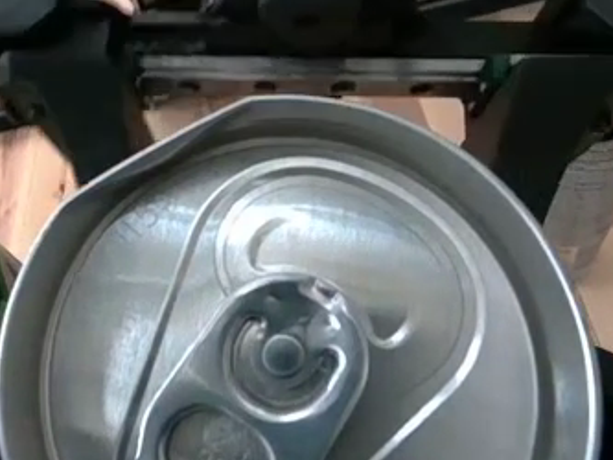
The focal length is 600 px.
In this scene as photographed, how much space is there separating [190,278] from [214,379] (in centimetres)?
1.4

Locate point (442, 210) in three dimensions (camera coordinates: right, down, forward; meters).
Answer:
(0.016, -0.002, 0.076)

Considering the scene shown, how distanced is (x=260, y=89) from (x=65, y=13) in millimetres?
51

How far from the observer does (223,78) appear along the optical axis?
149 mm

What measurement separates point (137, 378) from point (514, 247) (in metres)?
0.047

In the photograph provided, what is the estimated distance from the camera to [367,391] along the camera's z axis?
6.7cm

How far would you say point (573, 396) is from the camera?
2.70 inches

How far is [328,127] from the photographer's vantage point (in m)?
0.080

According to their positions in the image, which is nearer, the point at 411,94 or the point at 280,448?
the point at 280,448

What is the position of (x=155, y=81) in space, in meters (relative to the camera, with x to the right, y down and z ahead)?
(-0.039, -0.038, 0.149)

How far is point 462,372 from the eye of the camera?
0.069 metres

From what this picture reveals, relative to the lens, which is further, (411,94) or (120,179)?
(411,94)

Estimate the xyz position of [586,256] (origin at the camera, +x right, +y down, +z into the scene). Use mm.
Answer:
(159, 15, 368)

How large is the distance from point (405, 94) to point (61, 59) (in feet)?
0.278

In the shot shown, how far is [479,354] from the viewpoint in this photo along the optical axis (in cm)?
7.0

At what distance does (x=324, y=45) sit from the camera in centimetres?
14.5

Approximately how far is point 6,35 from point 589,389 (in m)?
0.126

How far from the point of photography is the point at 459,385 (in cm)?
6.8

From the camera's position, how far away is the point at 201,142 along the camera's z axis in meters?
0.079
